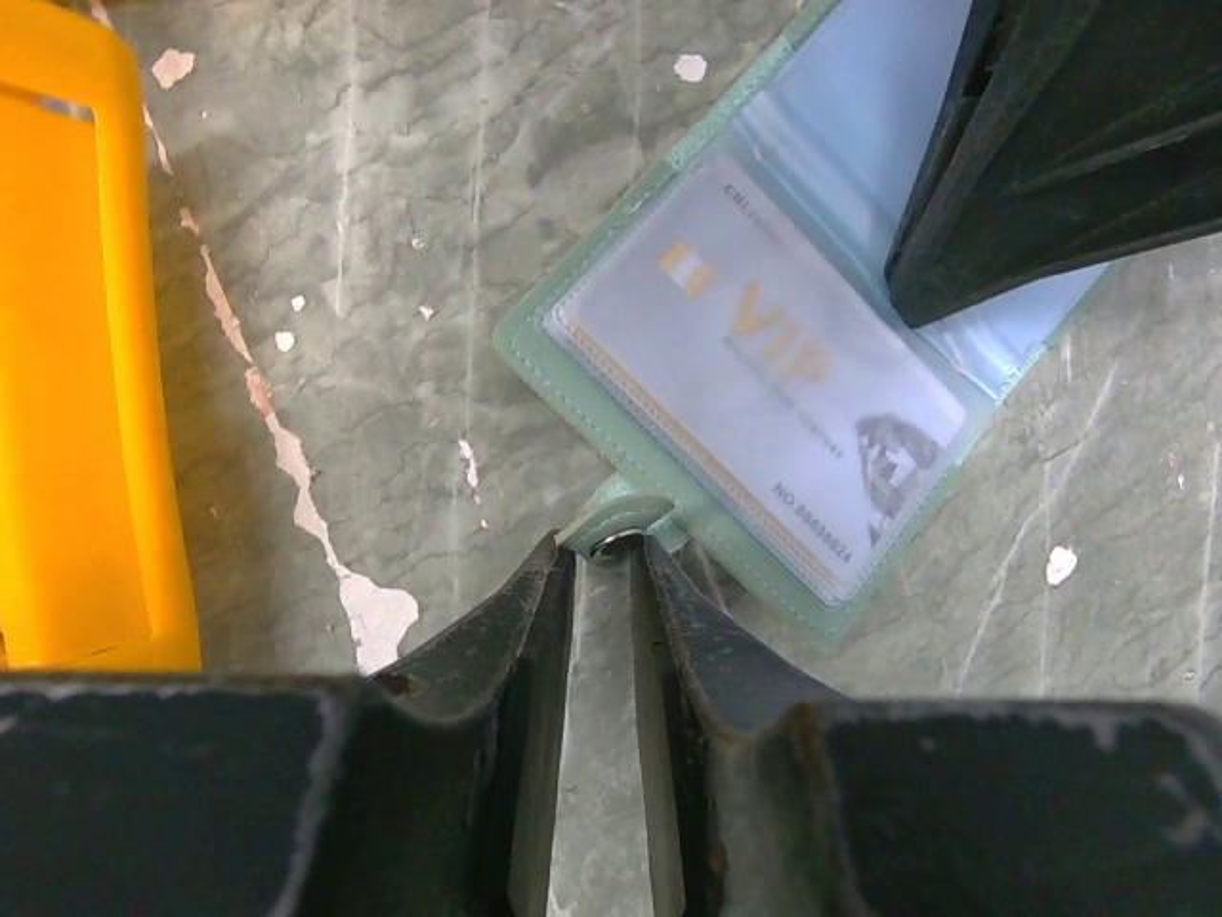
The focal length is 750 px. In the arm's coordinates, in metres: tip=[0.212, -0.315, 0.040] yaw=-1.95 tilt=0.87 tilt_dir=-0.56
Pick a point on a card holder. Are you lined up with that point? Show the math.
Card holder: pixel (718, 339)
Where the gripper would land if lowered vertically: (594, 542)
Gap right in the image ≈ 0.028 m
Gap up in the image ≈ 0.048 m
Image right, in the arm's axes = (cos(yaw), sin(yaw)) = (cos(-1.95), sin(-1.95)) = (-0.370, -0.929)
Image up, in the arm's axes = (-sin(yaw), cos(yaw)) = (0.929, -0.370)
Move = gap right × image right + gap up × image up = 0.028 × (-0.370, -0.929) + 0.048 × (0.929, -0.370) = (0.034, -0.044) m
New position = tip + move = (0.212, -0.315) + (0.034, -0.044) = (0.246, -0.359) m
Distance to move = √(0.034² + (-0.044)²) = 0.056 m
Lined up (within 0.02 m)? 0.056 ≥ 0.02, so no
